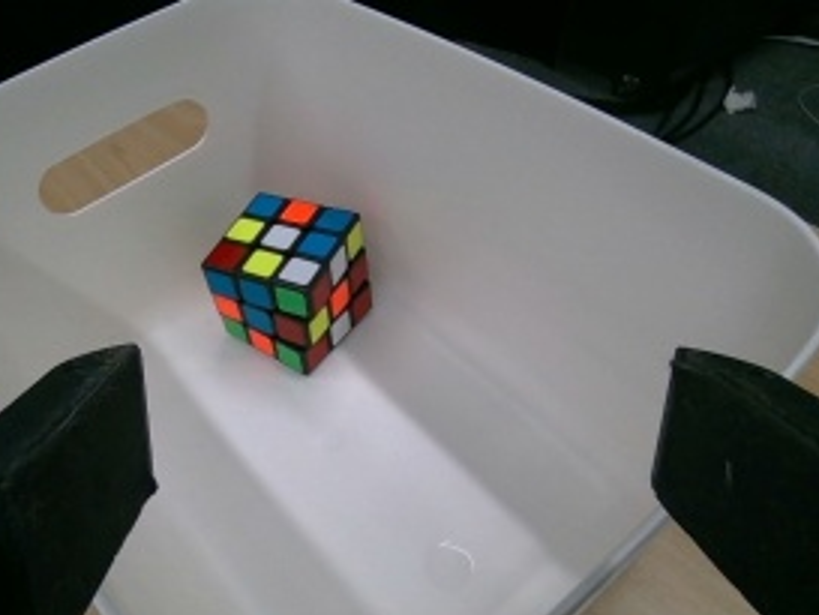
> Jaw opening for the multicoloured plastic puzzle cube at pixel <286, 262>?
7.8 cm
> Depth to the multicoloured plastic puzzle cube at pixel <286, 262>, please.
29.3 cm
